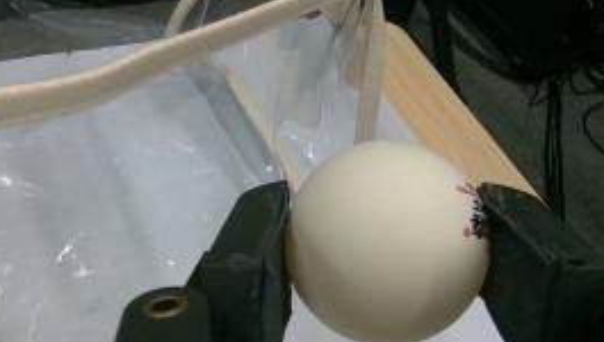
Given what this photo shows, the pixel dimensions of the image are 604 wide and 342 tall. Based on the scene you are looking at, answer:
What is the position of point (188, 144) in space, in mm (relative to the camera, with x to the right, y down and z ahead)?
(-88, -20, 397)

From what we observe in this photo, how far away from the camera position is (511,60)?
1546 millimetres

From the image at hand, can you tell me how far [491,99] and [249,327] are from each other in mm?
1536

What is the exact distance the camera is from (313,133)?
0.304m

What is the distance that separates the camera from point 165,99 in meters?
0.421

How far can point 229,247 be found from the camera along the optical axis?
0.256ft

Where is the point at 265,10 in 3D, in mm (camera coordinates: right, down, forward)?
(-12, -55, 173)

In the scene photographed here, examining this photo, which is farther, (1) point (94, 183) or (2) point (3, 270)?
(1) point (94, 183)

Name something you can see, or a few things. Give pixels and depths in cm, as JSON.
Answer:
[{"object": "ball", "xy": [379, 204], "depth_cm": 8.6}]

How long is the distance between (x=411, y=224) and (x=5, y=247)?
32.0cm

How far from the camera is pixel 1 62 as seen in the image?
41.3cm

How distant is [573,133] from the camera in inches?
56.33

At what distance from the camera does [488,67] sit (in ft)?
5.082

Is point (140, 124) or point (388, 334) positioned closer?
point (388, 334)

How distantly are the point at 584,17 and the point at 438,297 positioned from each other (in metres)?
1.655

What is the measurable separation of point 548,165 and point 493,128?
18.3 cm

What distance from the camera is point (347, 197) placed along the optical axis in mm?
88

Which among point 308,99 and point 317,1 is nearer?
point 317,1
